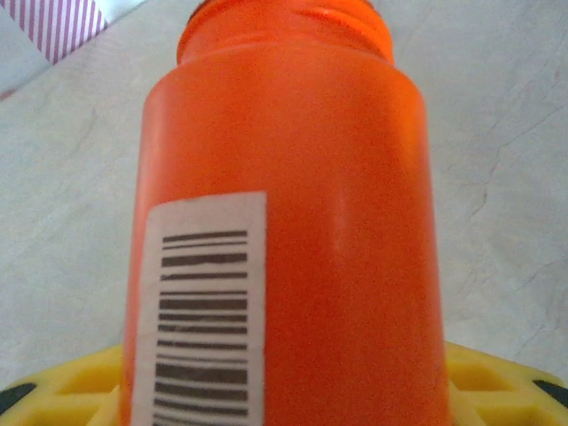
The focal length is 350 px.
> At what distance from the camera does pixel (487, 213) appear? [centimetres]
23.3
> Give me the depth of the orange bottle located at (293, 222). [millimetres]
48
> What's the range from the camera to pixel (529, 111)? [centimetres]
26.9
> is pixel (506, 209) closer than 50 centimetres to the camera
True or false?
true
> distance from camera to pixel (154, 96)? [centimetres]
6.4
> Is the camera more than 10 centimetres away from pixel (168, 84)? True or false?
false
